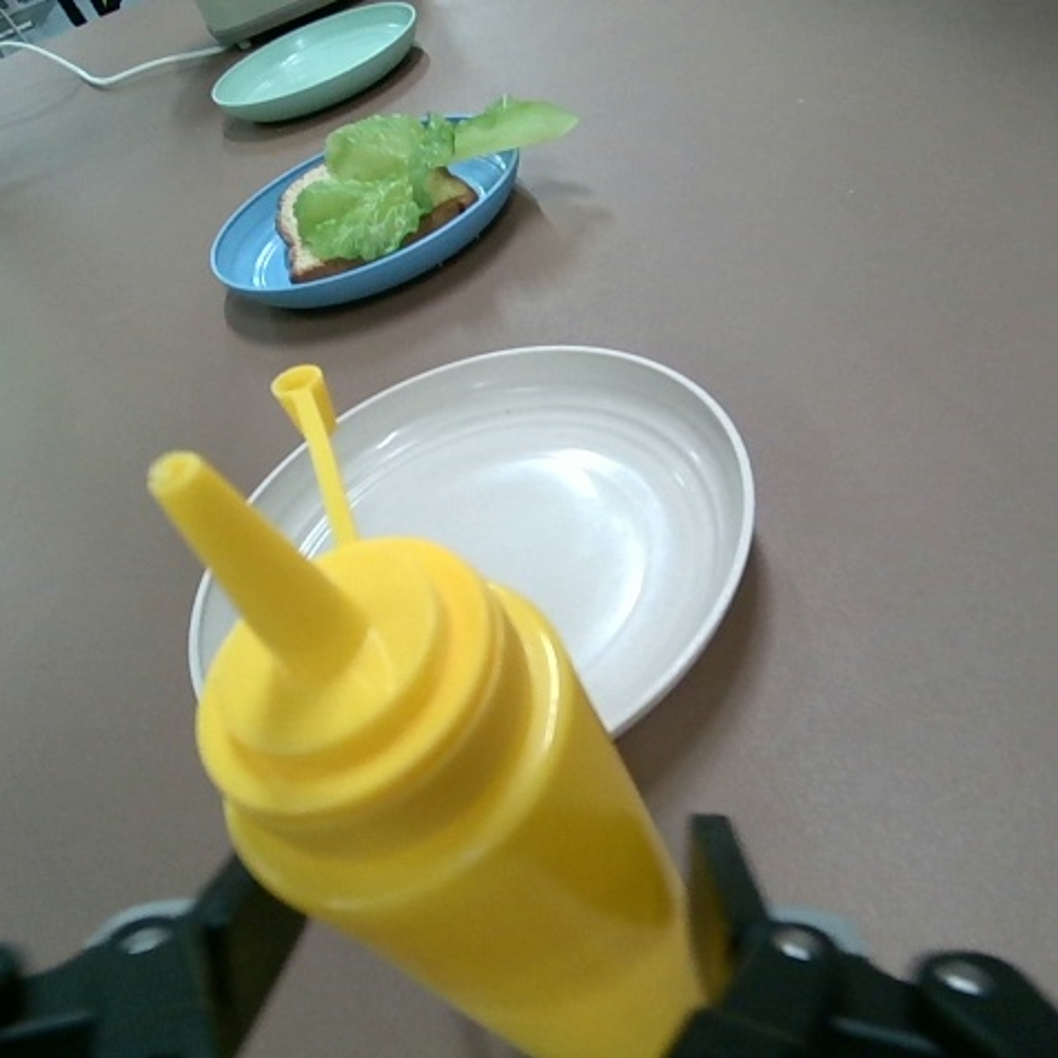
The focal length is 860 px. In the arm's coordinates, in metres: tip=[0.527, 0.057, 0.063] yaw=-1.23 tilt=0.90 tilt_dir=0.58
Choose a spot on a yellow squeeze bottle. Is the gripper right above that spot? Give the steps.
Yellow squeeze bottle: at (413, 764)
Where the gripper would land: (597, 961)
Offset right in the image ≈ 0.018 m, ignoring height (the point only appears left of the landing spot because of the viewpoint)
Offset up in the image ≈ -0.026 m, ignoring height (the point only appears above the landing spot because of the viewpoint)
Image right, in the arm's axes = (cos(yaw), sin(yaw)) = (cos(-1.23), sin(-1.23)) = (0.334, -0.942)
Image up, in the arm's axes = (-sin(yaw), cos(yaw)) = (0.942, 0.334)
Move = offset right * image right + offset up * image up = 0.018 * (0.334, -0.942) + (-0.026) * (0.942, 0.334) = (-0.018, -0.026) m
Goal = tip + move = (0.527, 0.057) + (-0.018, -0.026) = (0.509, 0.031) m
Length of the move = sqrt((-0.018)^2 + (-0.026)^2) = 0.032 m
Lined up (within 0.02 m)? 0.032 >= 0.02, so no
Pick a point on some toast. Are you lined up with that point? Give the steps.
Toast: at (304, 267)
Where the gripper would land: (597, 961)
Offset right in the image ≈ -0.148 m
Offset up in the image ≈ 0.371 m
Image right, in the arm's axes = (cos(yaw), sin(yaw)) = (cos(-1.23), sin(-1.23)) = (0.334, -0.942)
Image up, in the arm's axes = (-sin(yaw), cos(yaw)) = (0.942, 0.334)
Move = offset right * image right + offset up * image up = -0.148 * (0.334, -0.942) + 0.371 * (0.942, 0.334) = (0.300, 0.263) m
Goal = tip + move = (0.527, 0.057) + (0.300, 0.263) = (0.827, 0.320) m
Length of the move = sqrt(0.300^2 + 0.263^2) = 0.399 m
Lined up (within 0.02 m)? 0.399 >= 0.02, so no
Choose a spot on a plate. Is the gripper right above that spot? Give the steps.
Plate: at (577, 471)
Where the gripper would land: (597, 961)
Offset right in the image ≈ 0.001 m
Offset up in the image ≈ 0.174 m
Image right, in the arm's axes = (cos(yaw), sin(yaw)) = (cos(-1.23), sin(-1.23)) = (0.334, -0.942)
Image up, in the arm's axes = (-sin(yaw), cos(yaw)) = (0.942, 0.334)
Move = offset right * image right + offset up * image up = 0.001 * (0.334, -0.942) + 0.174 * (0.942, 0.334) = (0.164, 0.057) m
Goal = tip + move = (0.527, 0.057) + (0.164, 0.057) = (0.691, 0.114) m
Length of the move = sqrt(0.164^2 + 0.057^2) = 0.174 m
Lined up (within 0.02 m)? 0.174 >= 0.02, so no
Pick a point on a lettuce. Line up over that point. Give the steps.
Lettuce: at (384, 160)
Where the gripper would land: (597, 961)
Offset right in the image ≈ -0.099 m
Offset up in the image ≈ 0.435 m
Image right, in the arm's axes = (cos(yaw), sin(yaw)) = (cos(-1.23), sin(-1.23)) = (0.334, -0.942)
Image up, in the arm's axes = (-sin(yaw), cos(yaw)) = (0.942, 0.334)
Move = offset right * image right + offset up * image up = -0.099 * (0.334, -0.942) + 0.435 * (0.942, 0.334) = (0.377, 0.239) m
Goal = tip + move = (0.527, 0.057) + (0.377, 0.239) = (0.904, 0.296) m
Length of the move = sqrt(0.377^2 + 0.239^2) = 0.446 m
Lined up already (within 0.02 m)? 0.446 >= 0.02, so no
